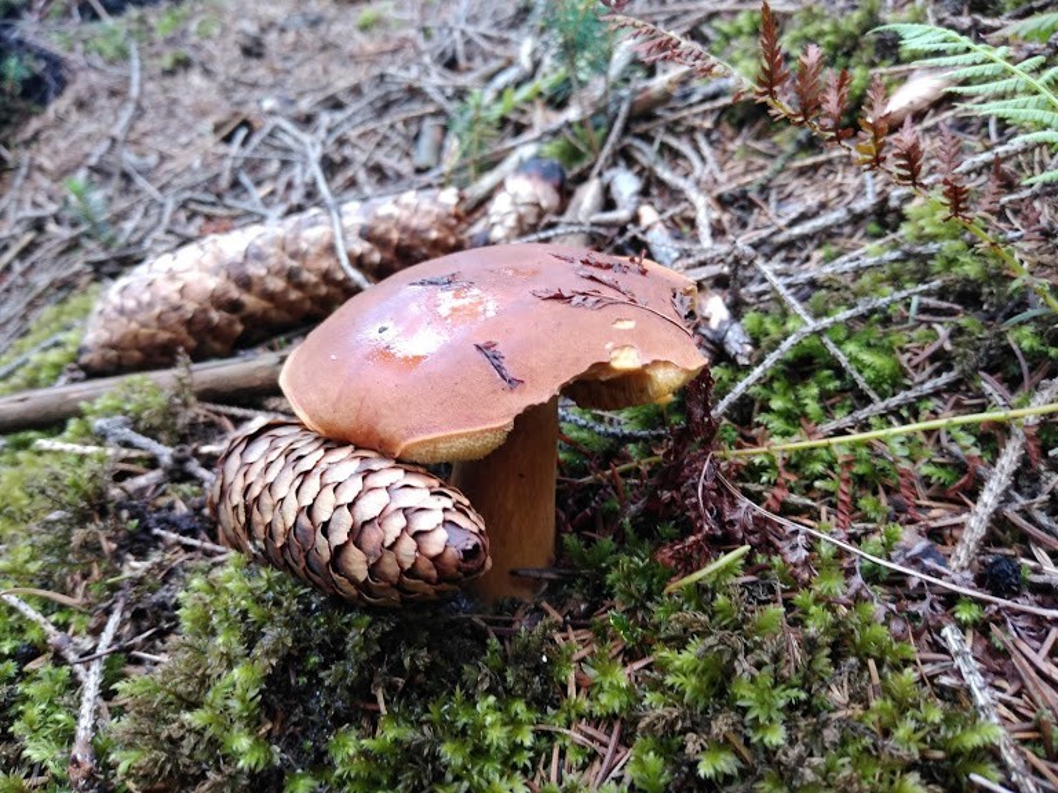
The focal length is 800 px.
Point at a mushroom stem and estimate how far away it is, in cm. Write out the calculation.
Position in the image: (515, 501)
Edge pixels: (503, 596), (529, 408)
Apparent size = √((529 − 503)² + (596 − 408)²) = 190 px
Physical size ≈ 4.4 cm
Distance = focal length × physical size / apparent size = 800 × 4.4 / 190 = 18.5 cm
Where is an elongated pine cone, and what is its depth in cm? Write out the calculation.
Position in the image: (261, 280)
Edge pixels: (81, 343), (459, 208)
Apparent size = √((459 − 81)² + (343 − 208)²) = 401 px
Physical size ≈ 14.3 cm
Distance = focal length × physical size / apparent size = 800 × 14.3 / 401 = 28.5 cm
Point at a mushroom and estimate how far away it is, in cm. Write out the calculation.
Position in the image: (495, 373)
Edge pixels: (301, 419), (685, 328)
Apparent size = √((685 − 301)² + (419 − 328)²) = 395 px
Physical size ≈ 8.0 cm
Distance = focal length × physical size / apparent size = 800 × 8.0 / 395 = 16.2 cm
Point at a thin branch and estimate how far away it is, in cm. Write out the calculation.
Position in the image: (810, 331)
Edge pixels: (711, 413), (940, 281)
Apparent size = √((940 − 711)² + (413 − 281)²) = 264 px
Physical size ≈ 6.8 cm
Distance = focal length × physical size / apparent size = 800 × 6.8 / 264 = 20.6 cm
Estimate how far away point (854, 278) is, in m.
0.233
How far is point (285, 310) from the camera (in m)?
0.290
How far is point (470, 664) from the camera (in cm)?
17.0
